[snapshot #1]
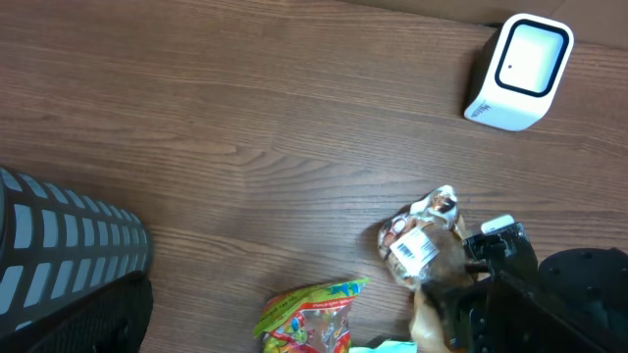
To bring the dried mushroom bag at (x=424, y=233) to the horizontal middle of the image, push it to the left.
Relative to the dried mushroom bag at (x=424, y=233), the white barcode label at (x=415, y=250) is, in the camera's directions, 13 mm left, 19 mm down and 7 mm back.
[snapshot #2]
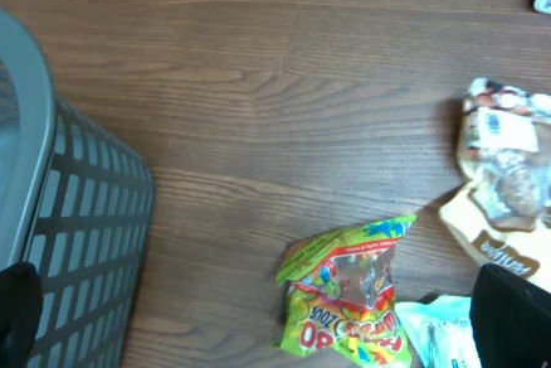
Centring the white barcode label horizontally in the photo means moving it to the left.
